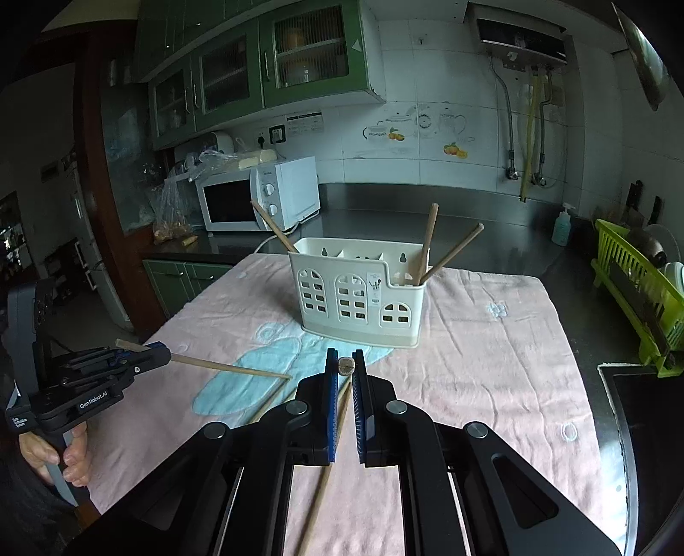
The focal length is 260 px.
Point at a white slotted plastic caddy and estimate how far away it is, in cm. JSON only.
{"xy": [355, 290], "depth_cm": 35.7}
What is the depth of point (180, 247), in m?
0.969
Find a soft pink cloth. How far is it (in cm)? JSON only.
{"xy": [509, 373], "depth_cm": 31.0}
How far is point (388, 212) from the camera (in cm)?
107.1
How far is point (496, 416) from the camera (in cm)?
25.9
